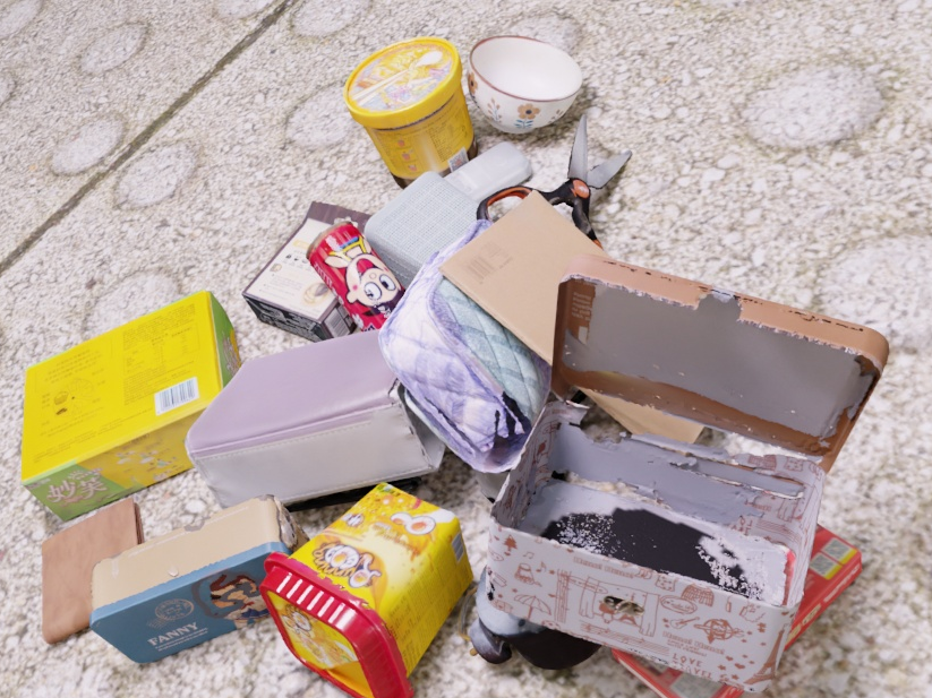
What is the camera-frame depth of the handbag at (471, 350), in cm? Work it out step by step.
Edge pixels: (424, 264), (509, 470)
Physical span parallel to the image plane ≈ 16.9 cm
Span in the image = √((509 - 424)² + (470 - 264)²) = 223 px
Focal length ≈ 1040 px
Depth = focal length × physical span / span in the image = 1040 × 16.9 / 223 = 78.8 cm
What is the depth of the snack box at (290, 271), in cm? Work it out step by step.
Edge pixels: (316, 201), (316, 342)
Physical span parallel to the image plane ≈ 13.6 cm
Span in the image = 342 - 201 = 141 px
Depth = focal length × physical span / span in the image = 1040 × 13.6 / 141 = 100.3 cm
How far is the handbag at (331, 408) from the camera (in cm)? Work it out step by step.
Edge pixels: (185, 449), (404, 401)
Physical span parallel to the image plane ≈ 18.3 cm
Span in the image = √((404 - 185)² + (449 - 401)²) = 224 px
Depth = focal length × physical span / span in the image = 1040 × 18.3 / 224 = 85.0 cm
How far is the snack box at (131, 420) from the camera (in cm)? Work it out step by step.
Edge pixels: (21, 457), (242, 364)
Physical span parallel to the image plane ≈ 22.8 cm
Span in the image = √((242 - 21)² + (457 - 364)²) = 240 px
Depth = focal length × physical span / span in the image = 1040 × 22.8 / 240 = 98.8 cm
